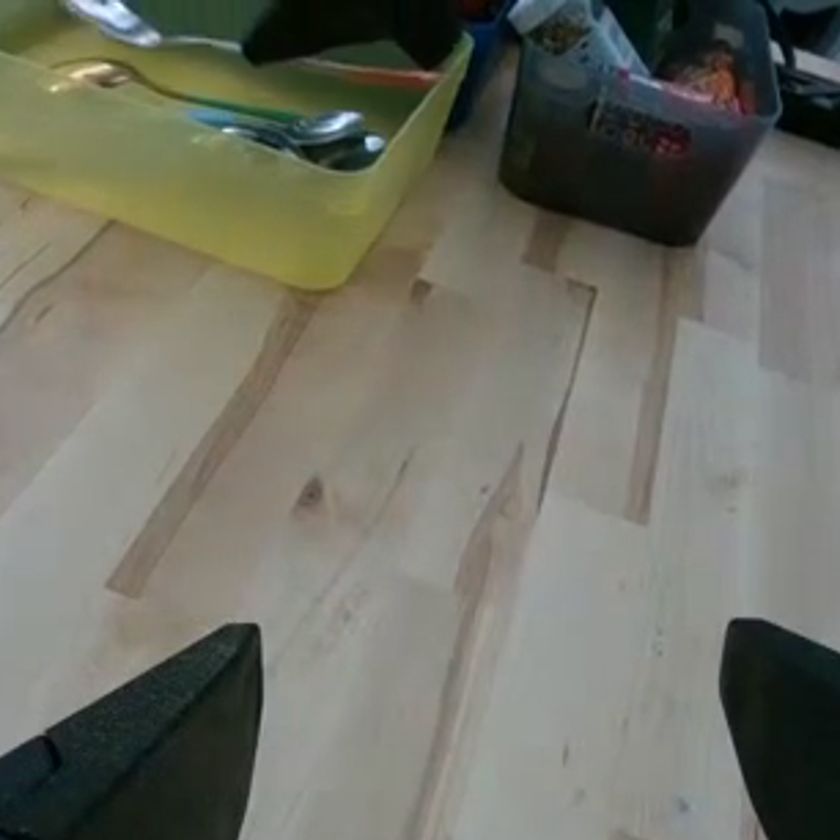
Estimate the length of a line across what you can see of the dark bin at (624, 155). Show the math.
Actual span ≈ 12.7 cm
Opposite edges: (518, 85), (760, 134)
Span in pixels = sqrt((760 - 518)^2 + (134 - 85)^2) = 247 px
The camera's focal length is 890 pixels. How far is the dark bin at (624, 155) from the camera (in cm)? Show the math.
Distance = focal length * actual span / span in pixels = 890 * 12.7 / 247 = 45.8 cm
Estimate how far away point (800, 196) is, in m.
0.578
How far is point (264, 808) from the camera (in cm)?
25.4
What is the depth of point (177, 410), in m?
0.347
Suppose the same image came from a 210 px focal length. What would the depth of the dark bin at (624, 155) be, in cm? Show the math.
Distance = focal length * actual span / span in pixels = 210 * 12.7 / 247 = 10.8 cm
